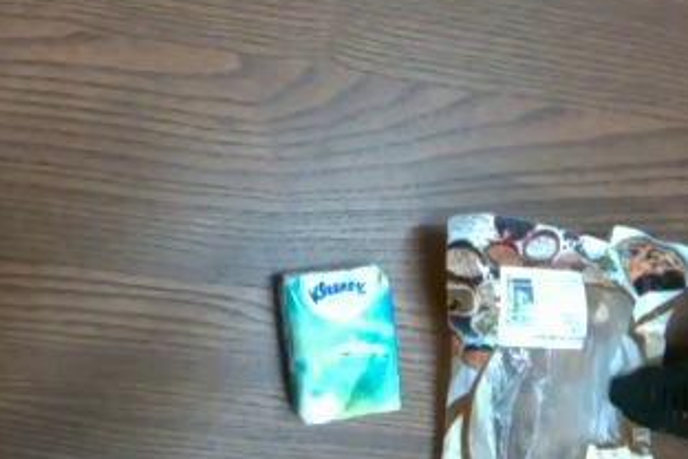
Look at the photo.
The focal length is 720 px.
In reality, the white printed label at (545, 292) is 46 mm wide.
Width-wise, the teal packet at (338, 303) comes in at 53 mm.
